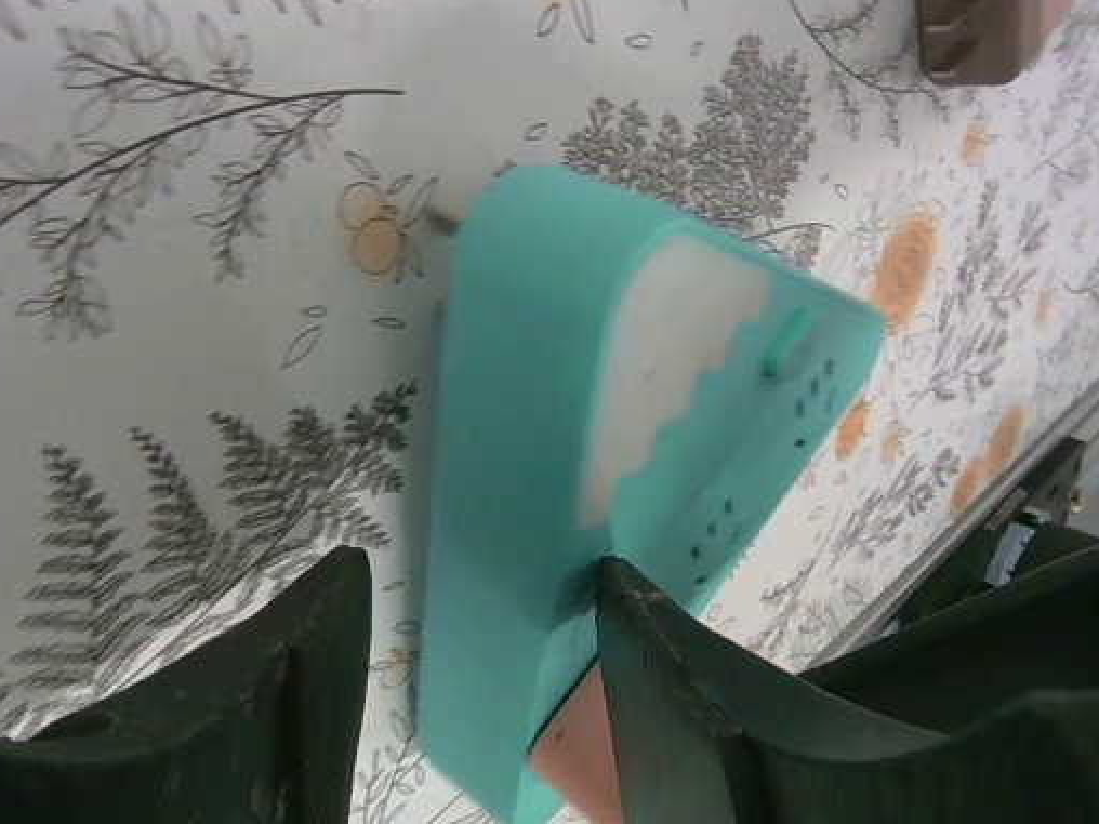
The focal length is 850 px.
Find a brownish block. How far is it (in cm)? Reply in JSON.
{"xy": [991, 7], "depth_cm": 22.4}
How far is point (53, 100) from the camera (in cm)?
10.9
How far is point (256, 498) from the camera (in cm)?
14.7
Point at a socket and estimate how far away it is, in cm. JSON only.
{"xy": [526, 485], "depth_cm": 13.8}
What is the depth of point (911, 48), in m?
0.243
